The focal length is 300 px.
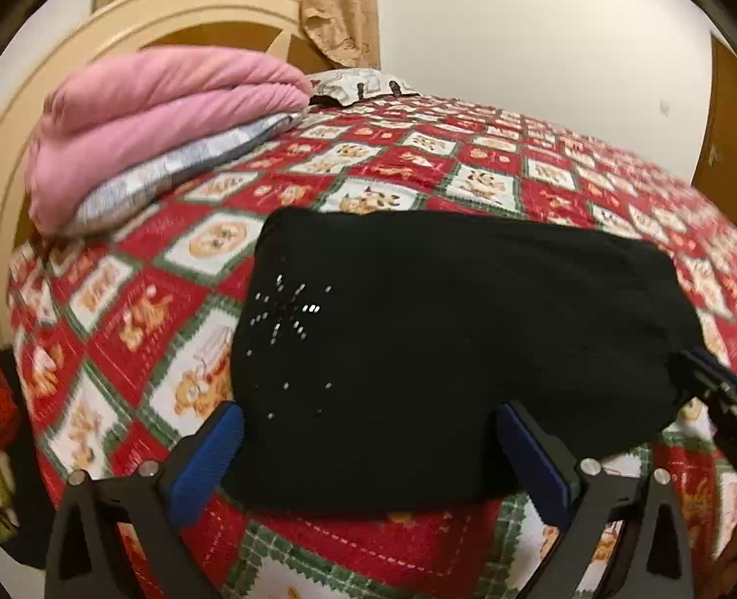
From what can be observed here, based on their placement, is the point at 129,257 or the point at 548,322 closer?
the point at 548,322

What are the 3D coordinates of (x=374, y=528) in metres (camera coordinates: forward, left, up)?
(0.095, -0.003, -0.091)

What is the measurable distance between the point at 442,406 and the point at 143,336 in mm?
190

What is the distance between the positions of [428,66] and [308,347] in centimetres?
218.7

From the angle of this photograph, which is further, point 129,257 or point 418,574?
point 129,257

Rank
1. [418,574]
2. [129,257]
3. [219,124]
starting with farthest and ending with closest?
[219,124], [129,257], [418,574]

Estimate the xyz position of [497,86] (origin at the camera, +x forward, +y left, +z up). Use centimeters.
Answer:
(149.9, -84.6, 142.9)

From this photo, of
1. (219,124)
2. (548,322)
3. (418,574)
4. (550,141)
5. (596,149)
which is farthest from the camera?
(596,149)

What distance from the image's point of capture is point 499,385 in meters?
0.11

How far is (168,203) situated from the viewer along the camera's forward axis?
30.5 centimetres

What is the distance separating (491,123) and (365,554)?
877mm

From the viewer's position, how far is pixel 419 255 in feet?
0.47

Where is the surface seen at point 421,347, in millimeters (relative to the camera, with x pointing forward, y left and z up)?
(118, -21, -19)

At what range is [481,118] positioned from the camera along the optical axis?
2.323 ft

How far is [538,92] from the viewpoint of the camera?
1.41 meters

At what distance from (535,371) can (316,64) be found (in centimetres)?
138.6

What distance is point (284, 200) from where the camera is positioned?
0.900ft

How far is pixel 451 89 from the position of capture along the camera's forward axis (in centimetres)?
163.0

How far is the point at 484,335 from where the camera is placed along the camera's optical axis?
118mm

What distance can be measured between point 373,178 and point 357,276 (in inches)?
7.95

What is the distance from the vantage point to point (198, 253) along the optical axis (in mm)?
219

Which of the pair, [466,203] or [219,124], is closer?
[466,203]

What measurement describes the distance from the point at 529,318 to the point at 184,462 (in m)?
0.14
